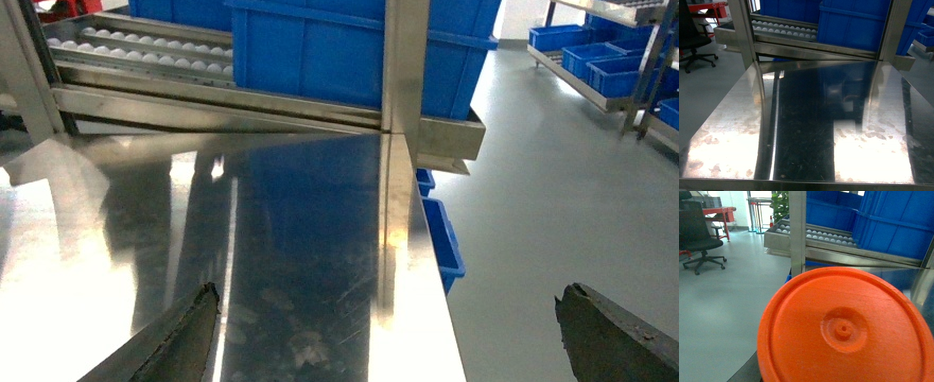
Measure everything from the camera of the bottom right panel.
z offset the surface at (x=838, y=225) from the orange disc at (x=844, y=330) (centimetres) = 113.5
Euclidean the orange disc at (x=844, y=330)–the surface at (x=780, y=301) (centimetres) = 3.4
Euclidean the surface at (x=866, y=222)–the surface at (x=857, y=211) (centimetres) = 27.7
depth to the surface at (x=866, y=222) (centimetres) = 79.3
